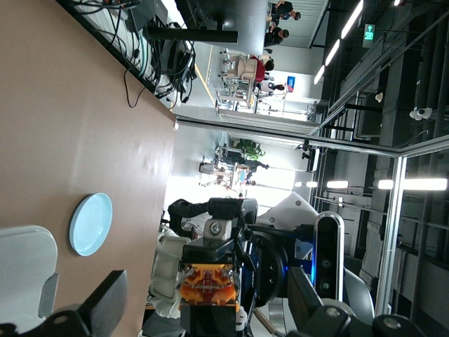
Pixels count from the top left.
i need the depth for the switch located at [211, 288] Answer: Looking through the camera, the switch located at [211, 288] is about 20.8 cm away.
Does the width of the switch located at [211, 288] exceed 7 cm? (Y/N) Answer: N.
